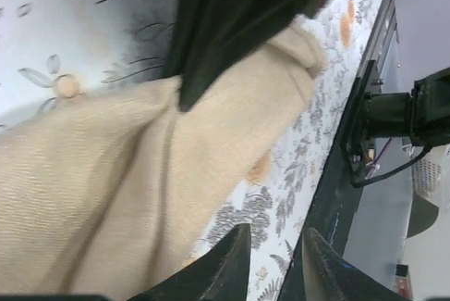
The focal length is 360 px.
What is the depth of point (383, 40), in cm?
62.4
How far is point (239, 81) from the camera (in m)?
0.216
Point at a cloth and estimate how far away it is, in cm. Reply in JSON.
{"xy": [107, 185], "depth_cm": 15.2}
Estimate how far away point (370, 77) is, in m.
0.534
